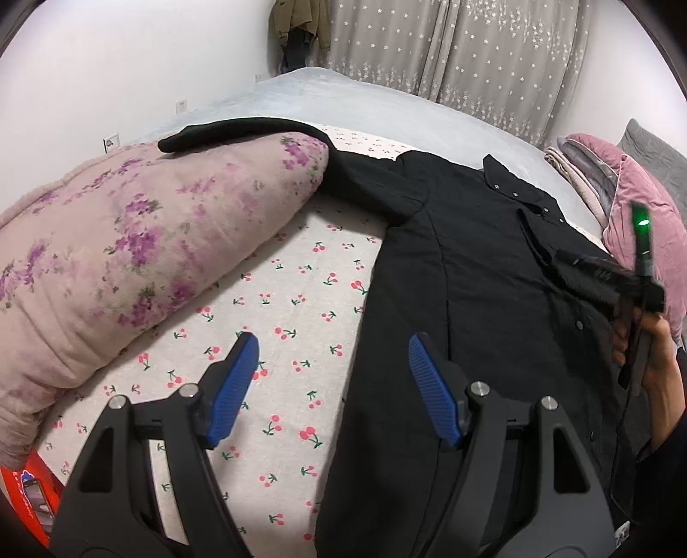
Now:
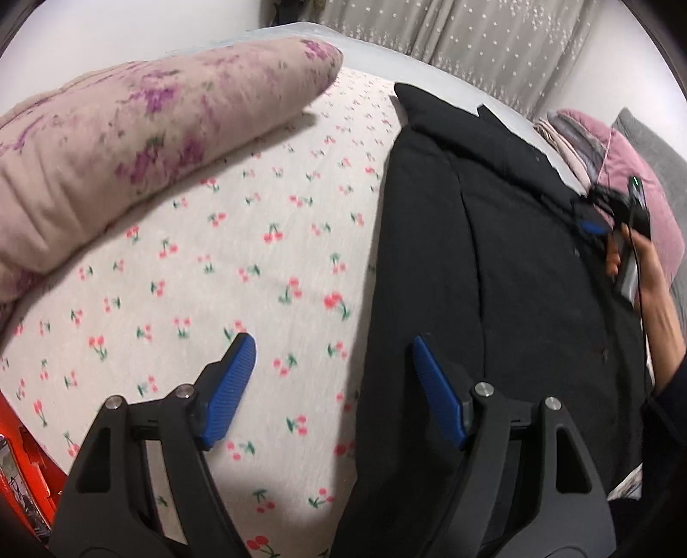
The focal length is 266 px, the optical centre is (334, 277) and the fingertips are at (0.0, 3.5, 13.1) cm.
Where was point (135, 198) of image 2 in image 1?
[140, 332]
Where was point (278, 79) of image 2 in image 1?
[256, 203]
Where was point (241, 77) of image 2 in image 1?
[217, 212]
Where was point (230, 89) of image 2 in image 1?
[207, 228]
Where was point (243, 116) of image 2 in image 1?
[225, 251]
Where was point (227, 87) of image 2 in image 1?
[204, 226]
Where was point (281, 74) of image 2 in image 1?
[258, 197]
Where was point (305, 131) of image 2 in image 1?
[295, 238]
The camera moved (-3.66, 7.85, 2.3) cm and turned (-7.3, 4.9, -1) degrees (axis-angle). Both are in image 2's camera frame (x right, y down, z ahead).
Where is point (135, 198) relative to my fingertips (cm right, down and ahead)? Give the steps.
Same point in image 1: (140, 332)
Lens distortion: too large to triangulate
Depth ≈ 14.7 cm
Right of the camera ≈ -14.5 cm
Down from the camera ≈ -5.7 cm
Offset = (right, down, depth) − fingertips = (-14.5, -5.7, 14.7) − (0.0, 3.5, 13.1) = (-14.5, -9.2, 1.6) cm
Between the fingers? no
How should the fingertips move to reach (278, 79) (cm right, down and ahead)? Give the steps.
Same point in image 1: (256, 203)
Lens distortion: too large to triangulate
Depth ≈ 17.5 cm
Right of the camera ≈ -4.7 cm
Down from the camera ≈ -16.7 cm
Offset = (right, down, depth) − fingertips = (-4.7, -16.7, 17.5) − (0.0, 3.5, 13.1) = (-4.7, -20.2, 4.4) cm
Between the fingers? no
